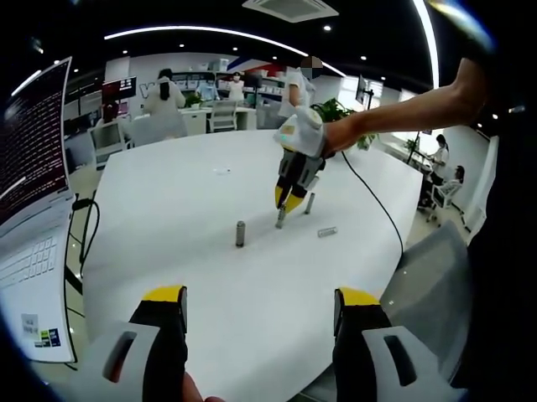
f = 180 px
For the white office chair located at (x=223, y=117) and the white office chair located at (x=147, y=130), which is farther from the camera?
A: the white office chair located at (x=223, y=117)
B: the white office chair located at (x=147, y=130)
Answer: A
